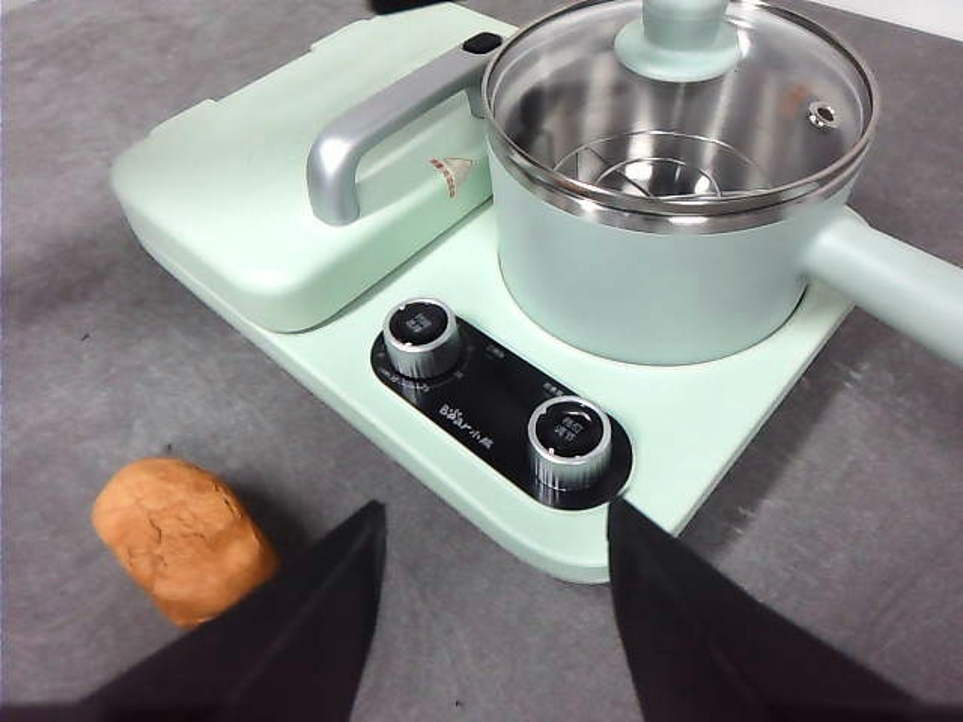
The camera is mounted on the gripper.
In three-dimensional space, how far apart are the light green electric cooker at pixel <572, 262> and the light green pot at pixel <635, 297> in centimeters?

Somewhere around 2.9 centimetres.

